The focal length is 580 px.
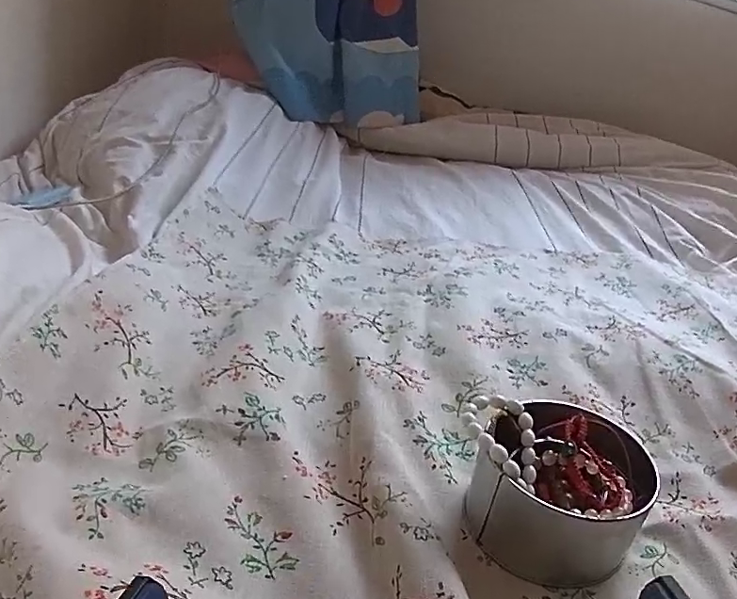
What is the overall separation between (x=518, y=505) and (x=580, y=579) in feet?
0.18

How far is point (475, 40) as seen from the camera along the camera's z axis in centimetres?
108.4

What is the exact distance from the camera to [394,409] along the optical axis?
1.188 feet

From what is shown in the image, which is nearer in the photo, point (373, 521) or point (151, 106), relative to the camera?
point (373, 521)

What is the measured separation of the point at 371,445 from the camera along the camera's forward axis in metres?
0.33

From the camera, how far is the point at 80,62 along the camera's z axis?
34.63 inches

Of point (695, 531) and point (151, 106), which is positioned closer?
point (695, 531)

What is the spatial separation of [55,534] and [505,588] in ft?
0.71

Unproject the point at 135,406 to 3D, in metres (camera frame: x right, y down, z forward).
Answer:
(-0.152, 0.064, 0.351)

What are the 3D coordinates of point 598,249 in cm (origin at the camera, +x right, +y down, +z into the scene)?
(28.6, -7.2, 69.3)

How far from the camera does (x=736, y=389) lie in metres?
0.38

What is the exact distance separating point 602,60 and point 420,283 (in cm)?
81.6

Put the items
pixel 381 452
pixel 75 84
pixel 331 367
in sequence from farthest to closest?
pixel 75 84
pixel 331 367
pixel 381 452

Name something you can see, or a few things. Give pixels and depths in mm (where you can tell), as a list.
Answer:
- white pearl string [504,434]
- round silver tin [560,528]: 243 mm

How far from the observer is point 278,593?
245mm

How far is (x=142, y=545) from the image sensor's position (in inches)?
9.31

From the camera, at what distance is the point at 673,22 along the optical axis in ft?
3.28

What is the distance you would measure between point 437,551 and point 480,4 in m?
1.10
